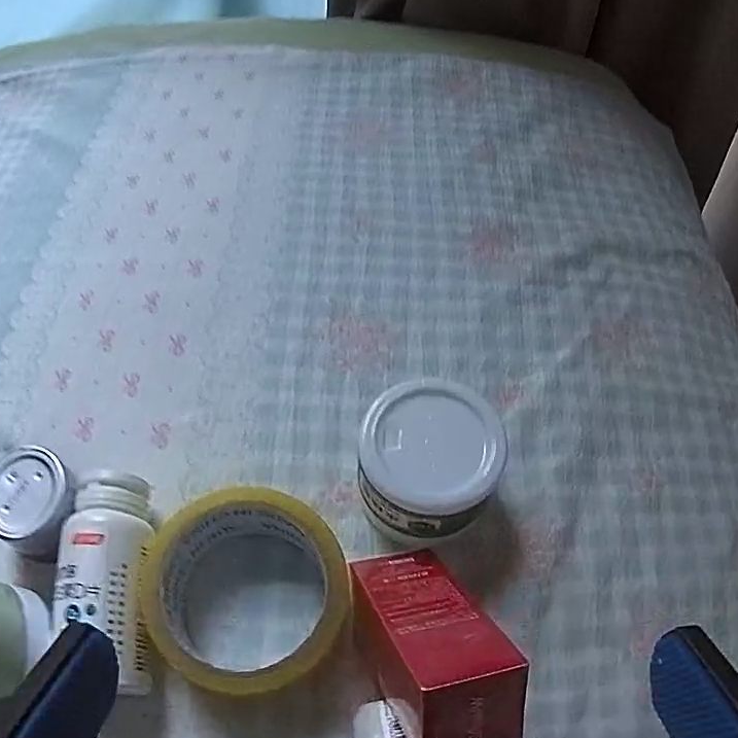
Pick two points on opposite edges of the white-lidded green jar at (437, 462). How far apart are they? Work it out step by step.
Real span ≈ 6.6 cm
Edges: (357, 462), (505, 462)
Span in pixels = 505 - 357 = 148 px
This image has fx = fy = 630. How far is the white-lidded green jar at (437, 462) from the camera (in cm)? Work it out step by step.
Distance = focal length * real span / span in pixels = 630 * 6.6 / 148 = 28.1 cm
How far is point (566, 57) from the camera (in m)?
0.54
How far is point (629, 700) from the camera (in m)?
0.28
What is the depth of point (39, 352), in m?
0.35
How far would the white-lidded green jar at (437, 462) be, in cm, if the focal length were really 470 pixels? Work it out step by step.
Distance = focal length * real span / span in pixels = 470 * 6.6 / 148 = 21.0 cm
